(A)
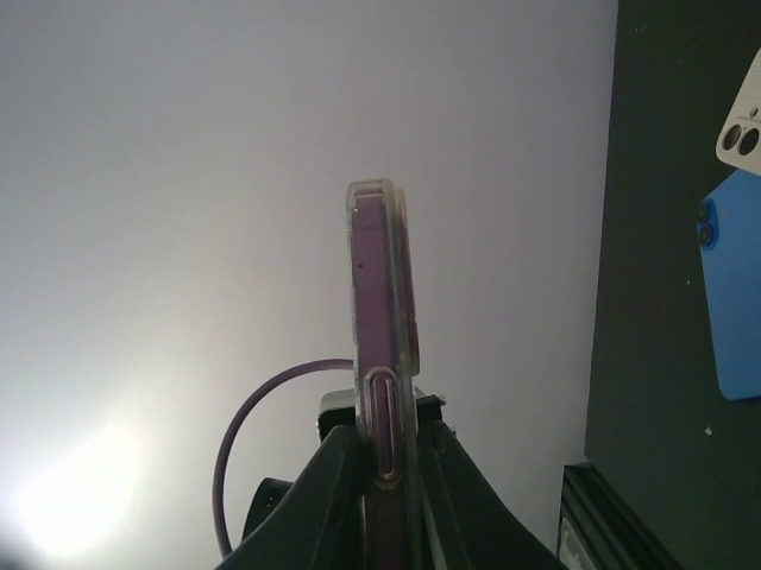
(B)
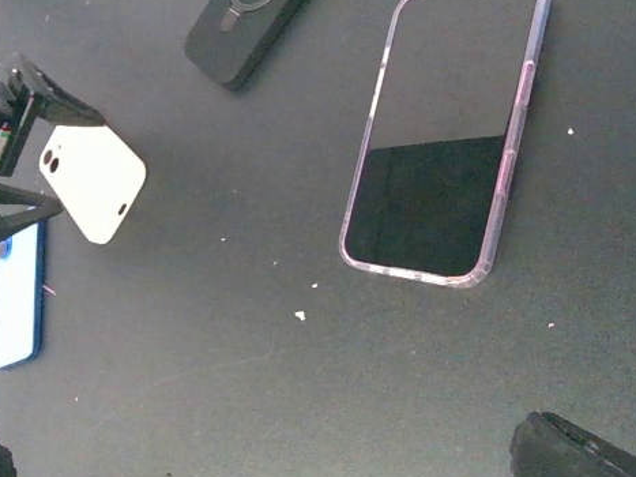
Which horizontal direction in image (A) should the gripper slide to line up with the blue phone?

right

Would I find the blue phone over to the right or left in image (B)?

left

